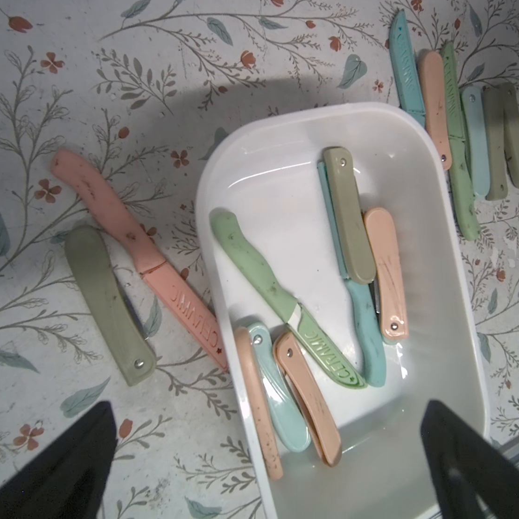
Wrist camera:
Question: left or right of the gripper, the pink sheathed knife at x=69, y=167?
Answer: My answer: left.

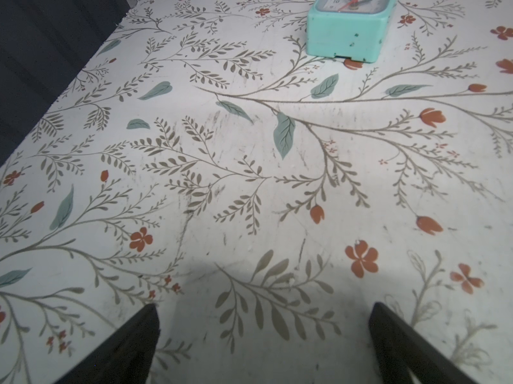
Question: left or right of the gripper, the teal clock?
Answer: My answer: right.

